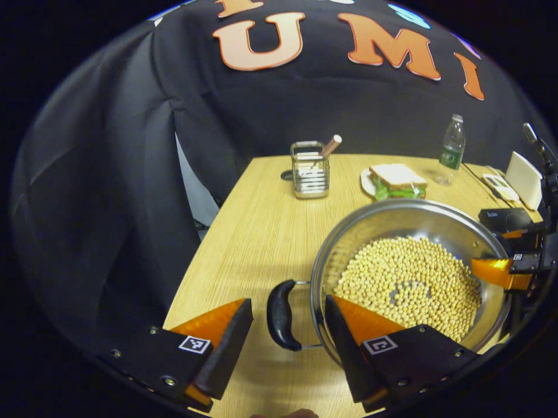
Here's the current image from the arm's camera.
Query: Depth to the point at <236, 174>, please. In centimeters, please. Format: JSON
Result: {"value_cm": 77.0}
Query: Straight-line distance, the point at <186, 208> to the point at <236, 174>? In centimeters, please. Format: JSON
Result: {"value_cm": 26.9}
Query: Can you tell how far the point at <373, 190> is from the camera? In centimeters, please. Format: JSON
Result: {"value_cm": 33.8}
